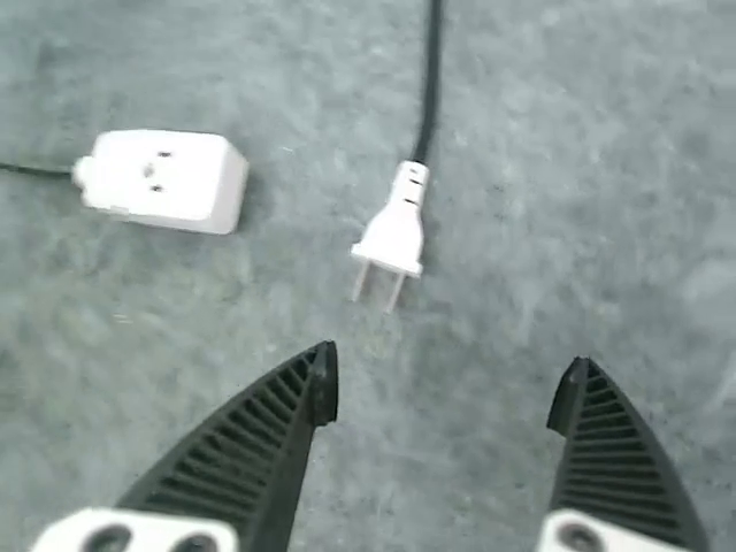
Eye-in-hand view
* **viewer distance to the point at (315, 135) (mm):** 197
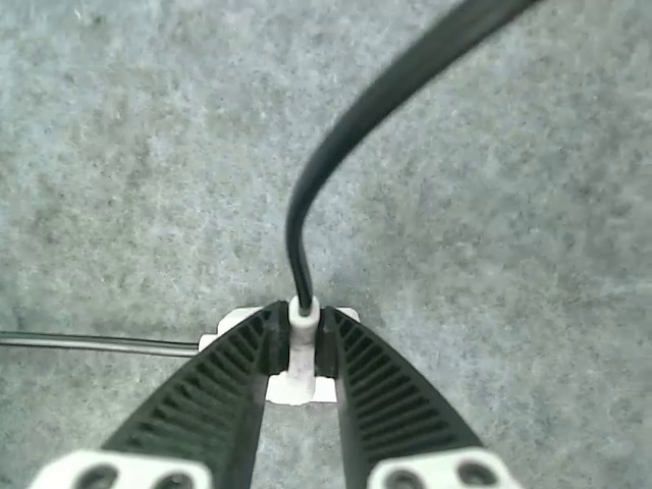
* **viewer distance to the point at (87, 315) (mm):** 176
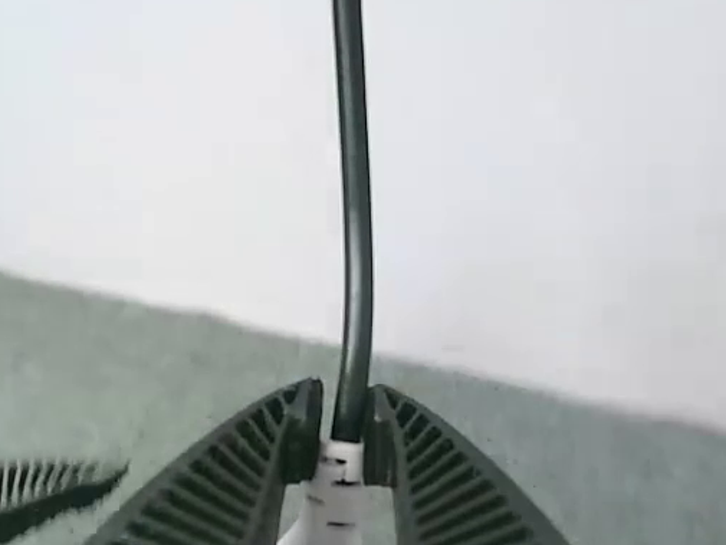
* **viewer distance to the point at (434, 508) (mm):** 95
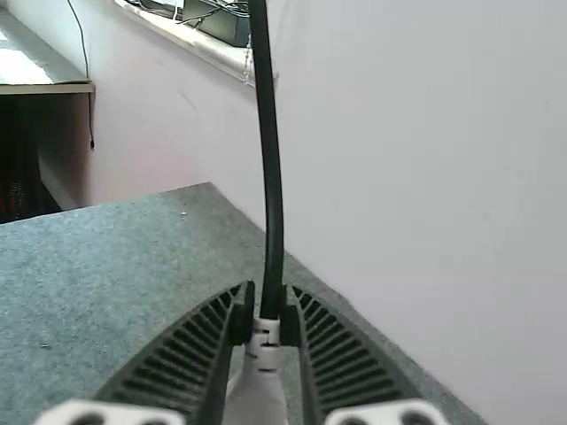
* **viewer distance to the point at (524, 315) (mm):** 442
